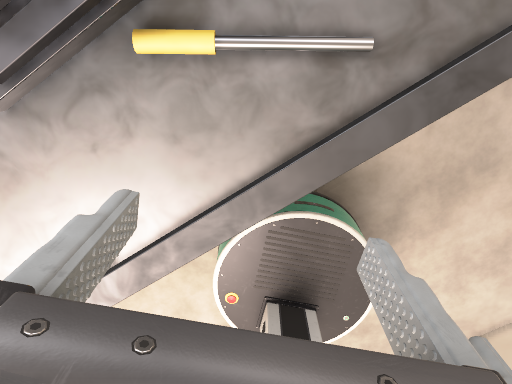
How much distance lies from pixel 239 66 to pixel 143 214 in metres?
0.245

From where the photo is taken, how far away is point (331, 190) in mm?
1309

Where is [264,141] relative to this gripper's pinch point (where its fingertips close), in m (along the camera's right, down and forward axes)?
(0.013, -0.086, 0.277)

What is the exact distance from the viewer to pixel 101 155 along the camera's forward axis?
449mm

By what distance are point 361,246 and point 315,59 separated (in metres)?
0.815

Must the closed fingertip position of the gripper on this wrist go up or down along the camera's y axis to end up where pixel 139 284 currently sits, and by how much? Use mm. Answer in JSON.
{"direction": "down", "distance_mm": 119}

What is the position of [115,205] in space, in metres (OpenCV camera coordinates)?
(-0.058, 0.006, 0.138)

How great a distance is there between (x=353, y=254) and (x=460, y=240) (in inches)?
23.68

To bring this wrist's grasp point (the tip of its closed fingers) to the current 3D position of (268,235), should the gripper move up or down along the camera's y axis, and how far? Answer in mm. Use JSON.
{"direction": "down", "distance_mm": 120}

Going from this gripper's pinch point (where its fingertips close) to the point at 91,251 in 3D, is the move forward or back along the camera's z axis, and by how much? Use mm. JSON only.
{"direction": "back", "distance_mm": 53}

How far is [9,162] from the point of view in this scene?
453 millimetres

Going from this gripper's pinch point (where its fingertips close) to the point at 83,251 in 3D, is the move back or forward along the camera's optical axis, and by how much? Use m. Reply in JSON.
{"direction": "back", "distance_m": 0.055}

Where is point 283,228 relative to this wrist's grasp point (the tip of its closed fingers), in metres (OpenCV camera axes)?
(0.089, 0.096, 0.904)

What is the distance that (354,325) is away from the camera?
1219mm

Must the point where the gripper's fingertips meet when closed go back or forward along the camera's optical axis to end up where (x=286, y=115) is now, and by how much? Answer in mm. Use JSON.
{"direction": "forward", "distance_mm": 264}

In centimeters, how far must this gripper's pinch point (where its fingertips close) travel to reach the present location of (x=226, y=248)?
95.5

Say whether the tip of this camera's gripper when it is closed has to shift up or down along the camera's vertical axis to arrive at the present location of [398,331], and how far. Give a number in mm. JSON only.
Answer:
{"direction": "down", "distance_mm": 31}

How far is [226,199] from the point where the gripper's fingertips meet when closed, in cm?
30.2

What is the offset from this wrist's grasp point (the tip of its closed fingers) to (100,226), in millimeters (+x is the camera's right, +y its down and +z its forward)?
(-56, -7, -41)

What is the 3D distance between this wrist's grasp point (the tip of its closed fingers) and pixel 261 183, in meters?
0.280
